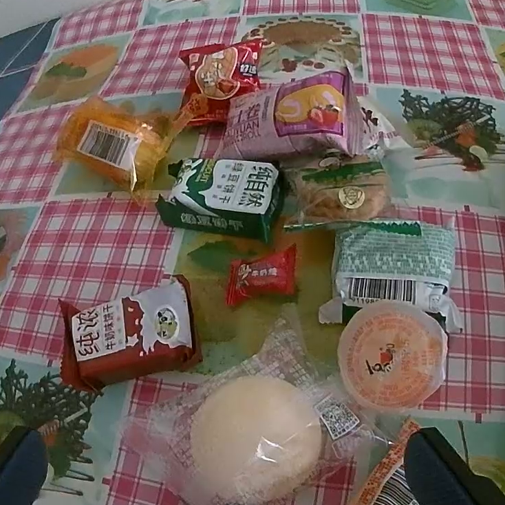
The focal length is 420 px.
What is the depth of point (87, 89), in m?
0.372
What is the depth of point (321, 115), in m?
0.211
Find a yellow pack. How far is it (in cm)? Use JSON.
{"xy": [111, 143], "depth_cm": 26.0}
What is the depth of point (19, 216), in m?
0.313
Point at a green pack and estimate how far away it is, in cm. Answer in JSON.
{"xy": [393, 264], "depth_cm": 19.6}
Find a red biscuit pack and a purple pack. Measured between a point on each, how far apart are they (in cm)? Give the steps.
Red biscuit pack: pixel (129, 338), depth ≈ 21.3 cm
Purple pack: pixel (293, 116), depth ≈ 21.9 cm
Offset across the image ≈ 15.2 cm
Depth offset = 21.9 − 21.3 = 0.6 cm
Total distance = √(offset across the image² + depth offset²) = √(15.2² + 0.6²) = 15.2 cm
